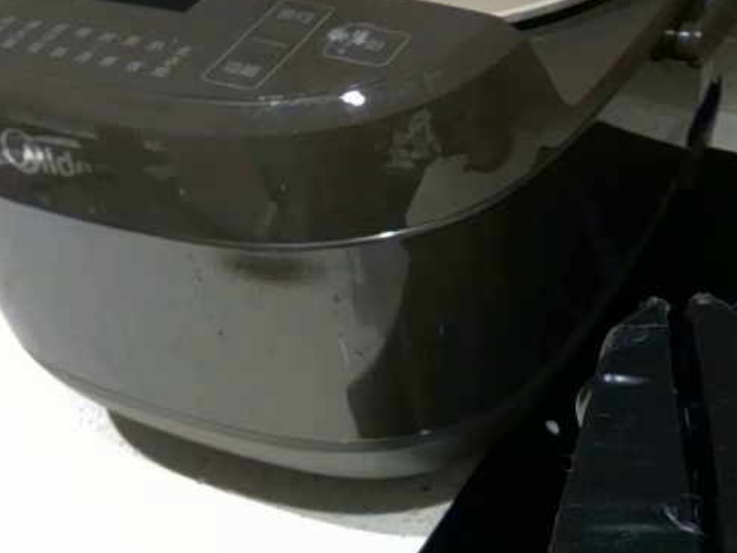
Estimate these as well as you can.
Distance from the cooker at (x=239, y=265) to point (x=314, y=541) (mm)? 138 mm
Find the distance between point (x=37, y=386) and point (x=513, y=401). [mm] 251 mm
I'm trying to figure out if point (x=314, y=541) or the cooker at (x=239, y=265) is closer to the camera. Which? the cooker at (x=239, y=265)
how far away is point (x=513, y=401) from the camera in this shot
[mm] 371 mm
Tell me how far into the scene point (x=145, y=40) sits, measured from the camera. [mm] 335 mm
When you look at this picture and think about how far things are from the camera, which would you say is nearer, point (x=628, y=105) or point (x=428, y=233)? point (x=428, y=233)
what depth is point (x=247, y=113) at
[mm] 303 mm
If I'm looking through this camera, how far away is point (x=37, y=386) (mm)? 513 mm
